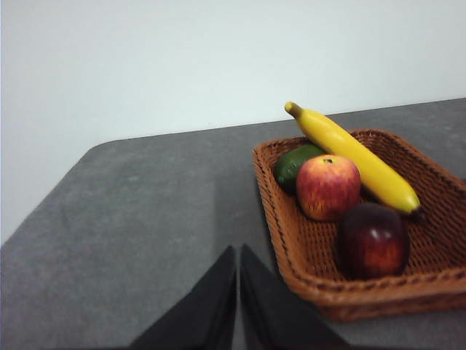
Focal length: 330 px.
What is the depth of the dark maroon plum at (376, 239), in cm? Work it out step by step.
True size ≈ 6.1 cm
Edges: (336, 243), (408, 237)
Size in the image = sqrt((408 - 336)^2 + (243 - 237)^2) = 72 px
Distance = focal length * true size / size in the image = 330 * 6.1 / 72 = 28.0 cm
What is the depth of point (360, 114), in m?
0.736
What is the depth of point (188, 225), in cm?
41.3
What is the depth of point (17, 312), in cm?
31.3
